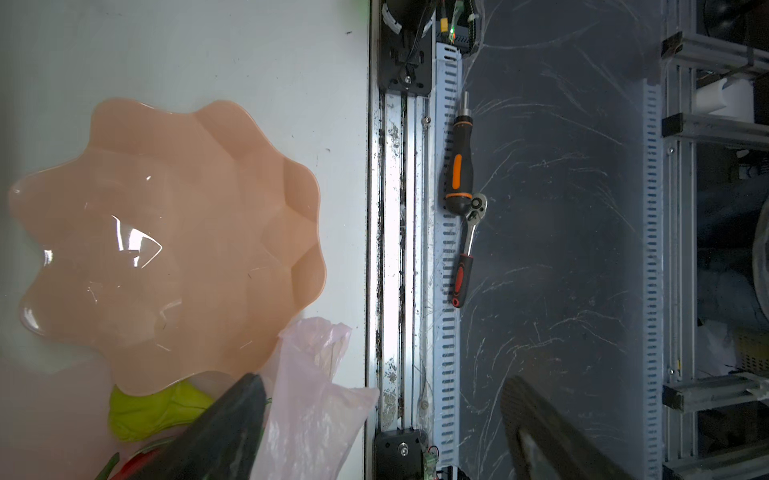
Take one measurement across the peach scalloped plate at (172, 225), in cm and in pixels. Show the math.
Real size ≈ 23.8 cm
Edges: (155, 109), (181, 378)
Size in pixels = √((181 - 155)² + (378 - 109)²) = 270 px
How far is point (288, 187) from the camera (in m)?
0.28
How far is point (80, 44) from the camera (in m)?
0.28
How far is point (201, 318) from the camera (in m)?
0.28
